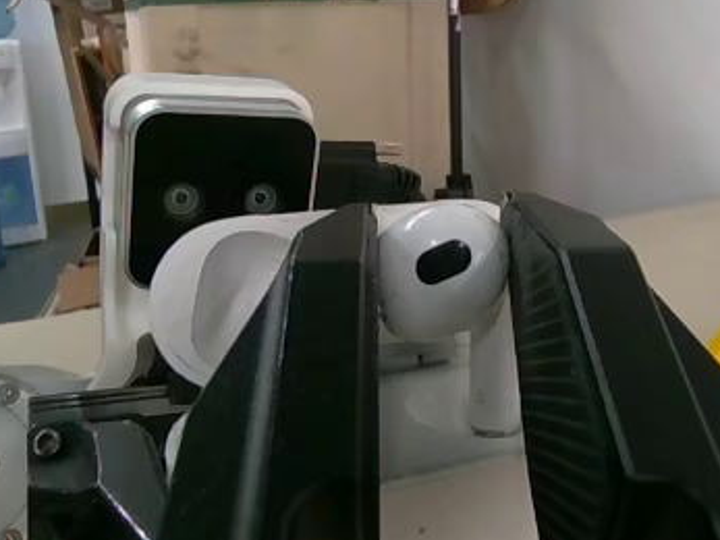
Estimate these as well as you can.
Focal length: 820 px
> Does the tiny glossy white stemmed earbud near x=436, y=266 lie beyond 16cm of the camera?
No.
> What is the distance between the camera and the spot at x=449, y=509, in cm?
About 10.4cm.
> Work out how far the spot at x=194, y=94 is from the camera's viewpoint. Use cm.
About 17.9cm.
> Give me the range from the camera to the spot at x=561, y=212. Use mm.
About 89mm.
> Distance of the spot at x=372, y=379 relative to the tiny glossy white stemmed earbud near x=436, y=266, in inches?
About 1.1in.
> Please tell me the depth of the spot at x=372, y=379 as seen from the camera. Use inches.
About 2.6in.
